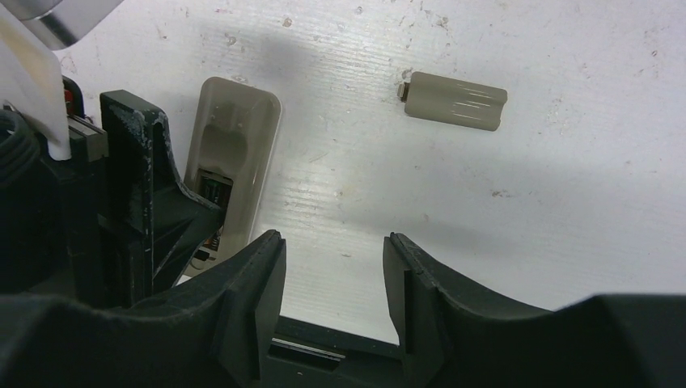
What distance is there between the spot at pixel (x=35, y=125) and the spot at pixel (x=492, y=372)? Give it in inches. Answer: 5.2 in
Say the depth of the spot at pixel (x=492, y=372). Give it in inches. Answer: 2.1 in
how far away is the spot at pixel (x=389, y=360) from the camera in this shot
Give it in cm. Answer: 25.4 cm
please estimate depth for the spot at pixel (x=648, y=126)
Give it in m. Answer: 0.194 m
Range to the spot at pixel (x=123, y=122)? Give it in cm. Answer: 11.7 cm
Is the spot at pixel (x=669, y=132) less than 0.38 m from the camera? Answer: yes
